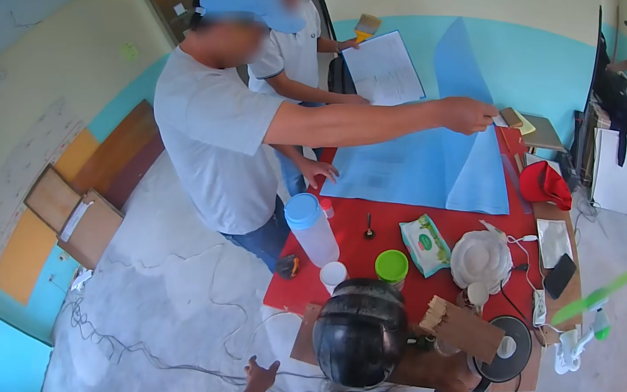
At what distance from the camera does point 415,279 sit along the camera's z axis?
0.738m

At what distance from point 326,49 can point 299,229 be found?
2.833ft

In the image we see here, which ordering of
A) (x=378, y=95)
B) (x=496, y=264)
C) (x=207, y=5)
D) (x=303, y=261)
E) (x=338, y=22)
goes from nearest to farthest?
(x=207, y=5), (x=496, y=264), (x=303, y=261), (x=378, y=95), (x=338, y=22)

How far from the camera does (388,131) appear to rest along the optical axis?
1.626 ft

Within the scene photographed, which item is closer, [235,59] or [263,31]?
[263,31]

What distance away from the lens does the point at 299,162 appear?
39.47 inches

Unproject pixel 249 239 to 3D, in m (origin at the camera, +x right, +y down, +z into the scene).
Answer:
(-0.237, 0.161, 0.963)

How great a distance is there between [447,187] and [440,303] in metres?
0.503

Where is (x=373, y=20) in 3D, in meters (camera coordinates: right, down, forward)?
(0.250, -0.722, 0.906)

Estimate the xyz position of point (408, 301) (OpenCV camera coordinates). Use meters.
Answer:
(0.283, 0.307, 0.709)

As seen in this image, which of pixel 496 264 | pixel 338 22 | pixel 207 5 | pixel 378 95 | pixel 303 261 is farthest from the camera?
pixel 338 22

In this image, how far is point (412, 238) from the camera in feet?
2.646

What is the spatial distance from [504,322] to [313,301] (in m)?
0.587

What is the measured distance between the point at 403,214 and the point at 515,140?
28.79 inches

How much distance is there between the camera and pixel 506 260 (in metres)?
0.638

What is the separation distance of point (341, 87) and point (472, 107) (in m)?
1.276

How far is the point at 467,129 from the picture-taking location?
0.464m

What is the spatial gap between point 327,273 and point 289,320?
88.4 cm

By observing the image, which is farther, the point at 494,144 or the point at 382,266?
the point at 494,144

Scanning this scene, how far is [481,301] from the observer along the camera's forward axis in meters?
0.554

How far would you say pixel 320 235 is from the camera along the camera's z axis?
2.467ft

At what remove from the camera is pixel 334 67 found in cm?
159.5

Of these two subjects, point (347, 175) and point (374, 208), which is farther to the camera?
point (347, 175)
